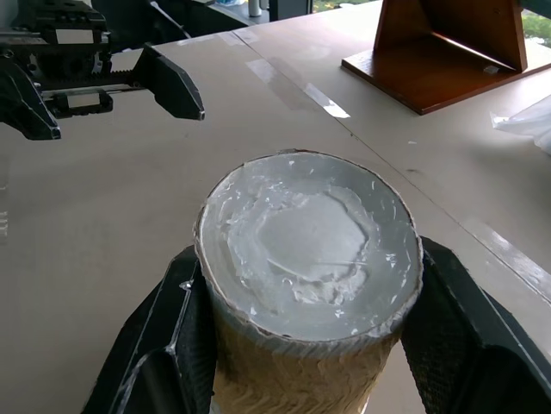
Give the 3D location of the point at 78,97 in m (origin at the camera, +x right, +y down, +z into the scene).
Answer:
(-0.123, -0.070, 0.216)

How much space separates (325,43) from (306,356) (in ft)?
1.944

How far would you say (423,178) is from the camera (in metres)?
0.328

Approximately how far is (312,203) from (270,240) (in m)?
0.015

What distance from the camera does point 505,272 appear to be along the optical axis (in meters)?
0.252

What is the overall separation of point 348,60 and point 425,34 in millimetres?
153

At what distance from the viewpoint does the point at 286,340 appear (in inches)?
2.39

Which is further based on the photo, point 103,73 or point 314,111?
point 314,111

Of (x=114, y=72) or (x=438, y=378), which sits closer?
(x=438, y=378)

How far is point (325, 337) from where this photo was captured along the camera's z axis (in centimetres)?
6.1

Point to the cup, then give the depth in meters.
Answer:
(309,258), 0.074 meters

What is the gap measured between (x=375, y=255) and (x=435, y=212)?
252mm

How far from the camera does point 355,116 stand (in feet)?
1.339

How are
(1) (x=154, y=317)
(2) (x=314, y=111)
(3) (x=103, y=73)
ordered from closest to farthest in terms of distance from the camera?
(1) (x=154, y=317)
(3) (x=103, y=73)
(2) (x=314, y=111)

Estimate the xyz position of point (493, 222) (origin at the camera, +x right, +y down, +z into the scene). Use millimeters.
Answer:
(189, 14, 286)

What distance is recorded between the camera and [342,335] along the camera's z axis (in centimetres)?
6.2

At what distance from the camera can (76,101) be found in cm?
21.6

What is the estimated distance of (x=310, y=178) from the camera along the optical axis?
88 millimetres
